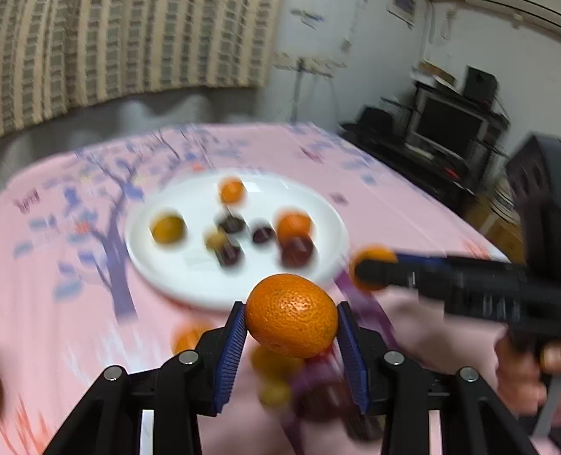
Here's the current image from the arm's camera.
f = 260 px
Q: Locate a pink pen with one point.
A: Not in the image.
Q: If I'm looking through this camera, how far away is the orange seen at (x=292, y=320) (inches)?
A: 4
Q: At what distance from the camera does pixel (x=203, y=216) appear (inches)?
A: 13
